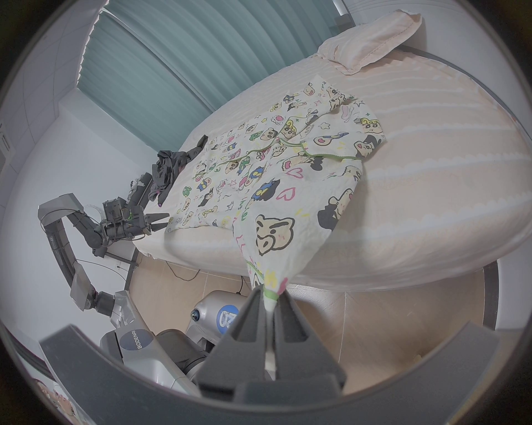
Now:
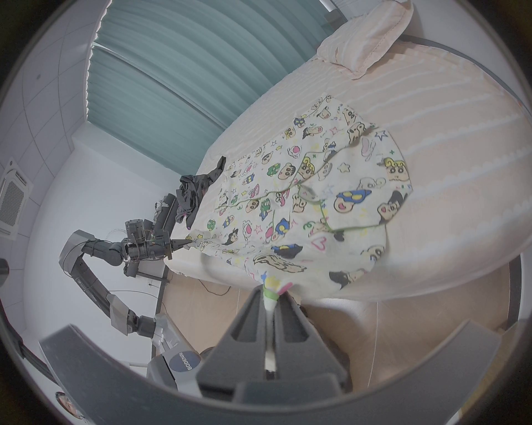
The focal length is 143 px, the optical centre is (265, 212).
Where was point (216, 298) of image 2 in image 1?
[183, 284]
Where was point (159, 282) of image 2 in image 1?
[127, 265]
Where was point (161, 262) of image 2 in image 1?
[131, 244]
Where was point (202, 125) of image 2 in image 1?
[191, 105]
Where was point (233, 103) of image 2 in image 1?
[226, 87]
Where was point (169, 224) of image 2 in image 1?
[143, 203]
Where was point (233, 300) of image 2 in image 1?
[200, 286]
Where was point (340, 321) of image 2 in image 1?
[306, 313]
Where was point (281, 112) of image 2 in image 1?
[271, 97]
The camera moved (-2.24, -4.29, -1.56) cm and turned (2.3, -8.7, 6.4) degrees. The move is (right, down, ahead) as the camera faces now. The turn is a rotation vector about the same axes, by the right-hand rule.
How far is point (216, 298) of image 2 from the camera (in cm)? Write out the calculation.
Same point in image 1: (183, 284)
Lens distortion: too large to triangulate
Estimated depth ~ 104.3 cm
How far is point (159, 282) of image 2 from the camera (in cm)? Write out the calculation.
Same point in image 1: (127, 265)
Lens distortion: too large to triangulate
Estimated depth ~ 212.9 cm
